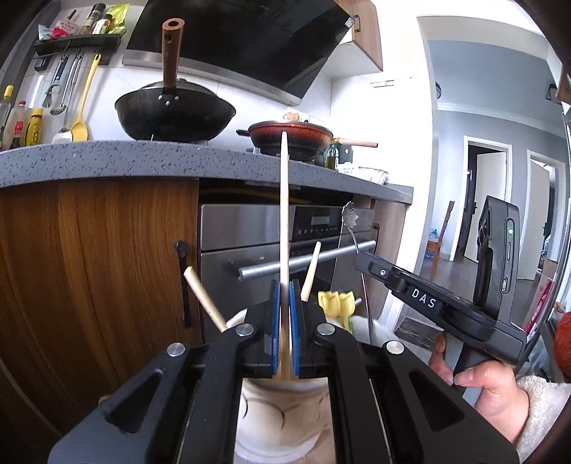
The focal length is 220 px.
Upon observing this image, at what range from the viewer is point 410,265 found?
1020mm

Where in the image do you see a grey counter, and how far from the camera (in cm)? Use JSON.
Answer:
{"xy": [142, 157], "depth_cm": 21.6}

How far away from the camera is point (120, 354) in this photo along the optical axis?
0.254 metres

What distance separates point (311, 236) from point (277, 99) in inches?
33.31

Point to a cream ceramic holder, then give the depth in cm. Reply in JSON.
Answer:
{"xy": [282, 414], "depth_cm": 9.7}

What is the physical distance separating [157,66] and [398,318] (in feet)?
5.621

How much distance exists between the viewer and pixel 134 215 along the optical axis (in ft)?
0.816

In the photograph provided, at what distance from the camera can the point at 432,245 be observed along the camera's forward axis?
1954 mm

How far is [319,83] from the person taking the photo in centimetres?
117.6

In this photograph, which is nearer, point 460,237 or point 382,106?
point 382,106

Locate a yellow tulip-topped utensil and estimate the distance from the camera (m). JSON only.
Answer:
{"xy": [337, 303], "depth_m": 0.198}

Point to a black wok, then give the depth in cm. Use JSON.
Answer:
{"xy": [175, 114], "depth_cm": 40.5}

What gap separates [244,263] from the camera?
0.398 metres

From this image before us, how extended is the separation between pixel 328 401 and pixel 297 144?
2.364 ft

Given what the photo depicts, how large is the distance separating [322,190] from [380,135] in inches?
28.69

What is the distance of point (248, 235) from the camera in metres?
0.390

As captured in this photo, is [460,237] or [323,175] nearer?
[323,175]

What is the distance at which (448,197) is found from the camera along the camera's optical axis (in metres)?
2.687

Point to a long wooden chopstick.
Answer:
(284, 214)

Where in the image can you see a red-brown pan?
(291, 137)

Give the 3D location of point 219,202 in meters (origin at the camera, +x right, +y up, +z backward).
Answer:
(-0.102, 0.051, -0.345)

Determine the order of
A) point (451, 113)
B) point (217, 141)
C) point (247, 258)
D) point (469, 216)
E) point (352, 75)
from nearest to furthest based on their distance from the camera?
point (247, 258) → point (217, 141) → point (352, 75) → point (451, 113) → point (469, 216)

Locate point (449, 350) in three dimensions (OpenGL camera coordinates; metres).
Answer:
(0.129, -0.091, -0.116)
